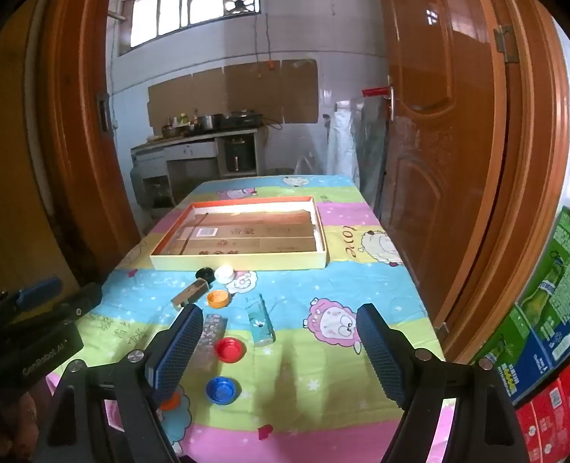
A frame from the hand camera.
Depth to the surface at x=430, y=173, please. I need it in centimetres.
68.2cm
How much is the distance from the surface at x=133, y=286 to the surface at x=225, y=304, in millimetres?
181mm
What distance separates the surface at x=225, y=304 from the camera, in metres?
0.302m
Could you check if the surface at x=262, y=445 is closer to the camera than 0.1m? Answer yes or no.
no
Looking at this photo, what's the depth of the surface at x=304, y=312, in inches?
11.5in
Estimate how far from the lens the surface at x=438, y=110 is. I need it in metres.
0.554m
